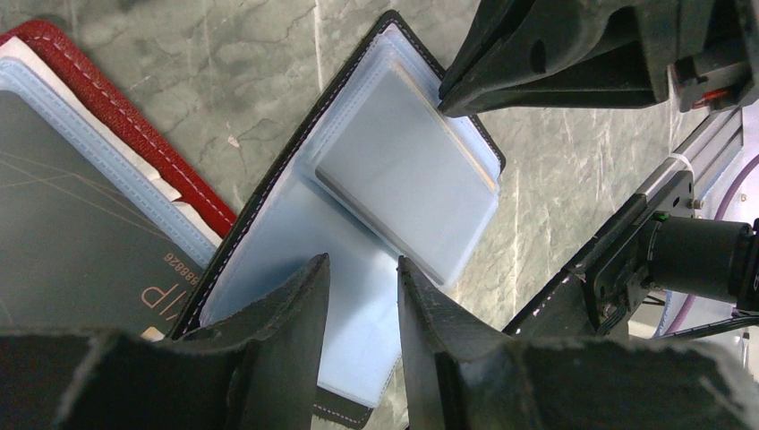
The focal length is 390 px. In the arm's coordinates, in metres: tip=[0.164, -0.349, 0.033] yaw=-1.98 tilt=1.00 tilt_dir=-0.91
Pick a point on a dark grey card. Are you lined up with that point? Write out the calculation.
Dark grey card: at (63, 224)
Going straight down, the gripper lands at: (344, 258)
Offset right in the picture ≈ -0.090 m
Offset up in the picture ≈ 0.017 m
Picture right, in the arm's axes = (cos(yaw), sin(yaw)) = (cos(-1.98), sin(-1.98)) = (-0.398, -0.917)
Picture up, in the arm's axes = (-sin(yaw), cos(yaw)) = (0.917, -0.398)
Move = offset right × picture right + offset up × picture up = -0.090 × (-0.398, -0.917) + 0.017 × (0.917, -0.398) = (0.051, 0.076) m
Goal = tip + move = (0.164, -0.349) + (0.051, 0.076) = (0.215, -0.273) m
Distance to move = √(0.051² + 0.076²) = 0.092 m
Lined up (within 0.02 m)? 0.092 ≥ 0.02, so no
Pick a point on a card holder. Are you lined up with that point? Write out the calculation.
Card holder: at (260, 269)
Going straight down, the gripper lands at: (344, 258)
Offset right in the picture ≈ -0.035 m
Offset up in the picture ≈ -0.001 m
Picture right, in the arm's axes = (cos(yaw), sin(yaw)) = (cos(-1.98), sin(-1.98)) = (-0.398, -0.917)
Picture up, in the arm's axes = (-sin(yaw), cos(yaw)) = (0.917, -0.398)
Move = offset right × picture right + offset up × picture up = -0.035 × (-0.398, -0.917) + (-0.001) × (0.917, -0.398) = (0.013, 0.032) m
Goal = tip + move = (0.164, -0.349) + (0.013, 0.032) = (0.177, -0.317) m
Distance to move = √(0.013² + 0.032²) = 0.035 m
Lined up (within 0.02 m)? 0.035 ≥ 0.02, so no
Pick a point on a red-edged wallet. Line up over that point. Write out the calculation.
Red-edged wallet: at (133, 125)
Going straight down, the gripper lands at: (344, 258)
Offset right in the picture ≈ -0.074 m
Offset up in the picture ≈ 0.047 m
Picture right, in the arm's axes = (cos(yaw), sin(yaw)) = (cos(-1.98), sin(-1.98)) = (-0.398, -0.917)
Picture up, in the arm's axes = (-sin(yaw), cos(yaw)) = (0.917, -0.398)
Move = offset right × picture right + offset up × picture up = -0.074 × (-0.398, -0.917) + 0.047 × (0.917, -0.398) = (0.073, 0.049) m
Goal = tip + move = (0.164, -0.349) + (0.073, 0.049) = (0.237, -0.300) m
Distance to move = √(0.073² + 0.049²) = 0.088 m
Lined up before the move (within 0.02 m)? 0.088 ≥ 0.02, so no
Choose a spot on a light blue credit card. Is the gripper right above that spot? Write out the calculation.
Light blue credit card: at (402, 170)
Going straight down, the gripper lands at: (344, 258)
Offset right in the picture ≈ 0.025 m
Offset up in the picture ≈ 0.037 m
Picture right, in the arm's axes = (cos(yaw), sin(yaw)) = (cos(-1.98), sin(-1.98)) = (-0.398, -0.917)
Picture up, in the arm's axes = (-sin(yaw), cos(yaw)) = (0.917, -0.398)
Move = offset right × picture right + offset up × picture up = 0.025 × (-0.398, -0.917) + 0.037 × (0.917, -0.398) = (0.024, -0.038) m
Goal = tip + move = (0.164, -0.349) + (0.024, -0.038) = (0.188, -0.387) m
Distance to move = √(0.024² + (-0.038)²) = 0.045 m
Lined up (within 0.02 m)? 0.045 ≥ 0.02, so no
